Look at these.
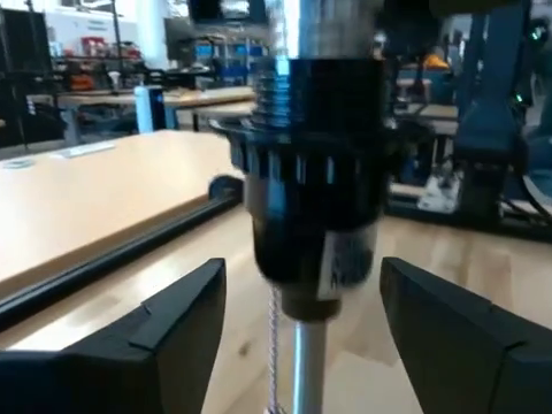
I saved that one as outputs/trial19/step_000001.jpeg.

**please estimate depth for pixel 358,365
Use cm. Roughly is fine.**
29 centimetres

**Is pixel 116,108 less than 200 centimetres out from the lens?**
no

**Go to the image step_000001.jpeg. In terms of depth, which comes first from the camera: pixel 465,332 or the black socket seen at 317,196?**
pixel 465,332

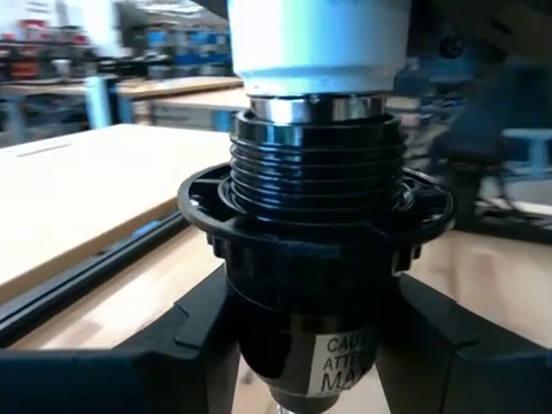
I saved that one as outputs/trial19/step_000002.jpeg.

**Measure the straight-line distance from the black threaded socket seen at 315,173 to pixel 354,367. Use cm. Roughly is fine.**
4 centimetres

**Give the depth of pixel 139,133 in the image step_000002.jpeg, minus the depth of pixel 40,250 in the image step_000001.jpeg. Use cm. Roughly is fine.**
87 centimetres

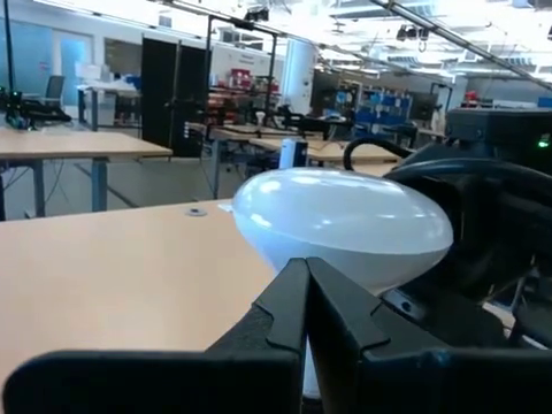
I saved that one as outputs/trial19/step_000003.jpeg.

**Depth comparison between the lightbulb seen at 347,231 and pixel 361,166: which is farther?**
pixel 361,166

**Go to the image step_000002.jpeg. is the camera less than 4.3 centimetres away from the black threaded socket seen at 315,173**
no

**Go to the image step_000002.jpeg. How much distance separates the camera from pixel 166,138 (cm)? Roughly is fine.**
130 centimetres

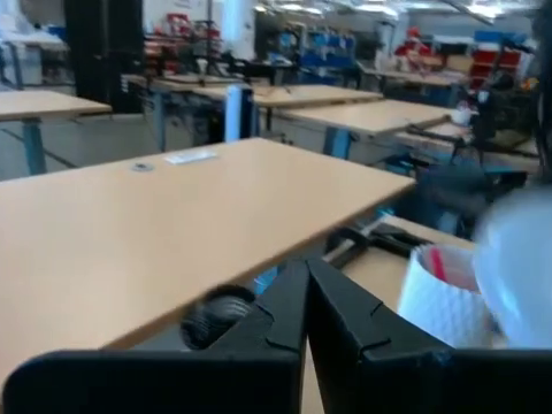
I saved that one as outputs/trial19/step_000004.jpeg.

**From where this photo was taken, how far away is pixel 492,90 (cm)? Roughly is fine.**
188 centimetres

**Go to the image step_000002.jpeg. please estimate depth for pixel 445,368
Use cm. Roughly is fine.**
6 centimetres

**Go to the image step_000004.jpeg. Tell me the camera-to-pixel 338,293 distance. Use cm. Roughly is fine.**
8 centimetres

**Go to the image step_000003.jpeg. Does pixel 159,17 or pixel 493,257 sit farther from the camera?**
pixel 159,17

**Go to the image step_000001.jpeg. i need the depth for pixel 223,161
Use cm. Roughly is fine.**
102 centimetres

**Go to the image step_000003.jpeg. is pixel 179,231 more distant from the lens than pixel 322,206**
yes

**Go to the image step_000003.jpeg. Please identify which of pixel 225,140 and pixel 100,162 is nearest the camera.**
pixel 100,162

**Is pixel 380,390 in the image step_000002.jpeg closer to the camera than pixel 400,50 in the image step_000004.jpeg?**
yes

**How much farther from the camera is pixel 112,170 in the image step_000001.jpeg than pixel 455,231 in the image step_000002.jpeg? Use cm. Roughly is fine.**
38 centimetres

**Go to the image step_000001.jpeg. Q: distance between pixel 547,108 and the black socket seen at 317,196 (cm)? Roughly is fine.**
235 centimetres

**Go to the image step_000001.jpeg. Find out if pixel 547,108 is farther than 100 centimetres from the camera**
yes

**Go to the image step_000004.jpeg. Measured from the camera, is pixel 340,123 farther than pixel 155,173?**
yes

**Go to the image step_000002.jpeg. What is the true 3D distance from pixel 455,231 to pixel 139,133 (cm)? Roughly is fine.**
118 centimetres

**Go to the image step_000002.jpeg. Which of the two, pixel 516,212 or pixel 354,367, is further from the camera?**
pixel 516,212

